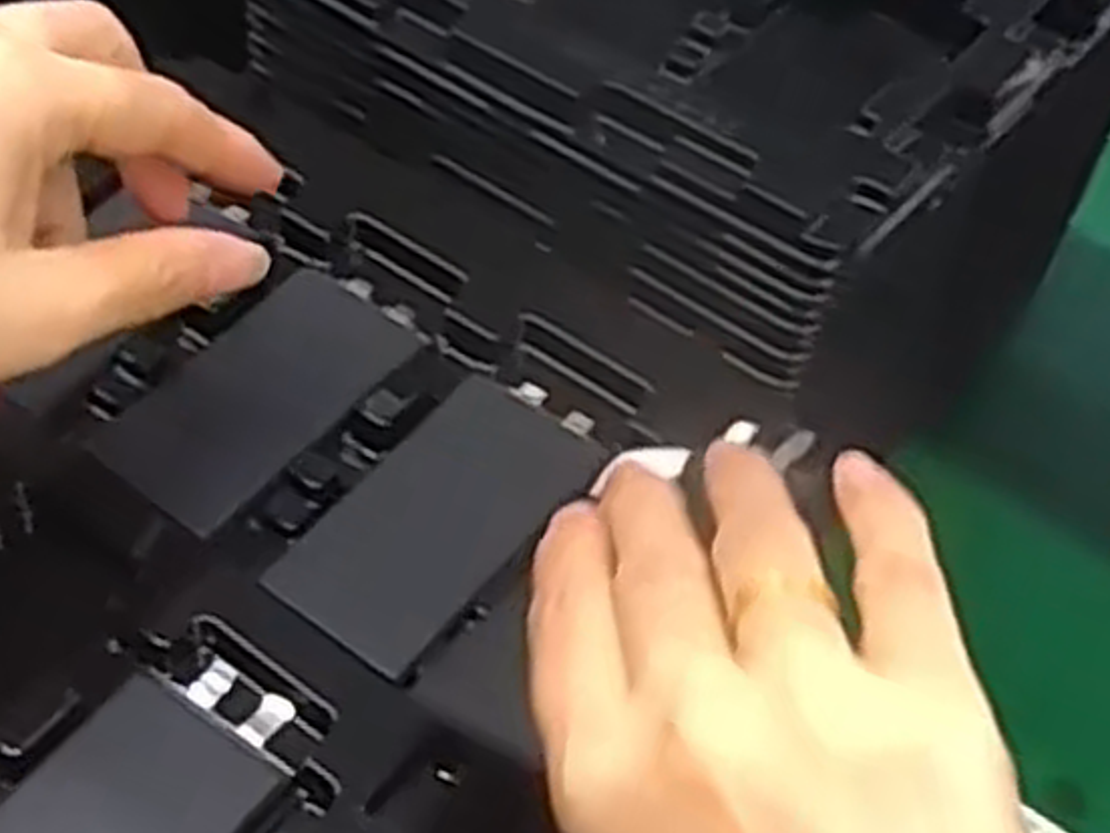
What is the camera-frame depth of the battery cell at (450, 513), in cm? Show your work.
Edge pixels: (325, 636), (547, 416)
Physical size across the view ≈ 7.5 cm
Size in pixels = √((547 − 325)² + (636 − 416)²) = 313 px
Focal length ≈ 1510 px
Depth = focal length × physical size / size in pixels = 1510 × 7.5 / 313 = 36.2 cm
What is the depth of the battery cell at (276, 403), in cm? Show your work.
Edge pixels: (139, 498), (360, 296)
Physical size across the view ≈ 7.6 cm
Size in pixels = √((360 − 139)² + (498 − 296)²) = 299 px
Depth = focal length × physical size / size in pixels = 1510 × 7.6 / 299 = 38.4 cm
